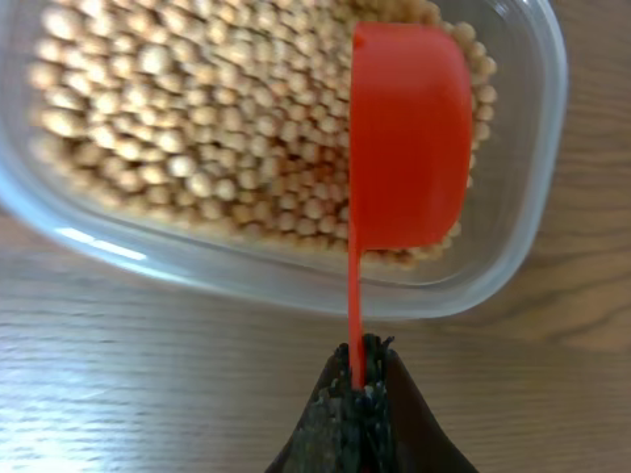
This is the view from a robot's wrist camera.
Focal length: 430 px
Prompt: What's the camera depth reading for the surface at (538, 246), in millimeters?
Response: 229 mm

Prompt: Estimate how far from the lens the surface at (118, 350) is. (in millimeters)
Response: 177 mm

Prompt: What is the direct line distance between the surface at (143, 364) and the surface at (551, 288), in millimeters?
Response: 212 mm

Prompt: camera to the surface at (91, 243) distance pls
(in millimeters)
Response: 106 mm

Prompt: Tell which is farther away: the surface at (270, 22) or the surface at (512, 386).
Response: The surface at (512, 386)

